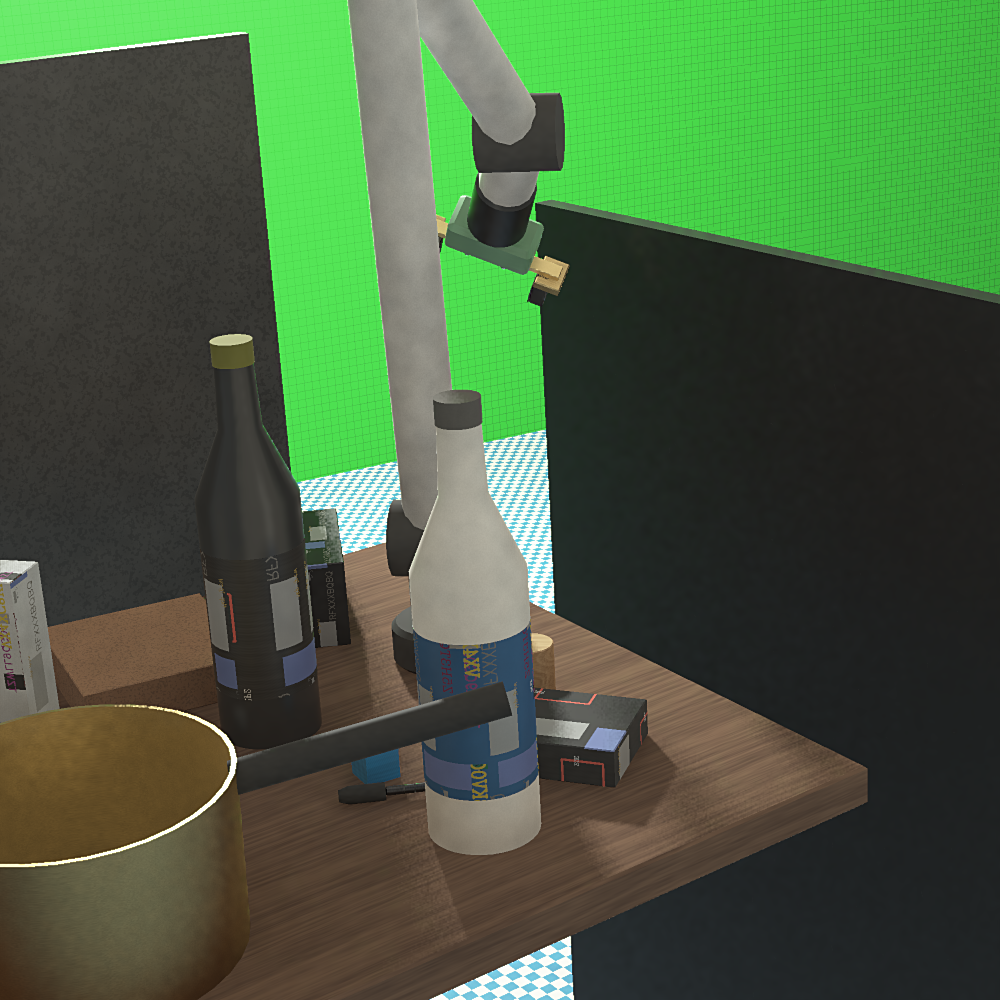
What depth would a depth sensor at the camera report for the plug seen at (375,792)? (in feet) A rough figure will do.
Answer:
Roughly 4 ft.
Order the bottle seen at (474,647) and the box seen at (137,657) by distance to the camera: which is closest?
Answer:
The bottle.
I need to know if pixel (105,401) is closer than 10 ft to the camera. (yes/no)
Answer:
Yes.
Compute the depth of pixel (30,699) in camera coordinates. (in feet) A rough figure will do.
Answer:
Roughly 4 ft.
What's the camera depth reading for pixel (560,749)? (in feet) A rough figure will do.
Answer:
Roughly 4 ft.
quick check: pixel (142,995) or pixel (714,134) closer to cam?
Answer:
Pixel (142,995).
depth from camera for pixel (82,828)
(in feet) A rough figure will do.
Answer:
Roughly 4 ft.
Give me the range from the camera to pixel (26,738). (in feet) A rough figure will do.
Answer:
Roughly 4 ft.
